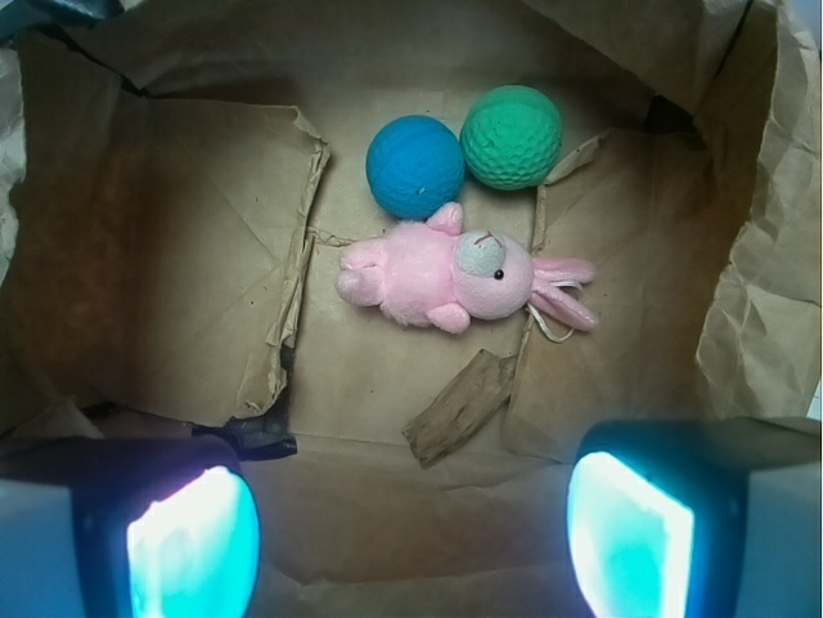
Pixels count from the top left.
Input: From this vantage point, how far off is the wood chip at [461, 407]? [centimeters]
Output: That's 18.6 cm.
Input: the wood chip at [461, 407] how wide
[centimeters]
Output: About 2.3 cm across.
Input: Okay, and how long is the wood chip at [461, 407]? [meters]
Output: It's 0.064 m long.
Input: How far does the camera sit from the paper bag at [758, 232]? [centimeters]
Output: Approximately 8.9 cm.
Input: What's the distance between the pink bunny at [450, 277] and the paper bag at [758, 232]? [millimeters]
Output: approx 97 mm
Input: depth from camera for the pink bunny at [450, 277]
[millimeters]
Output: It's 165 mm away.
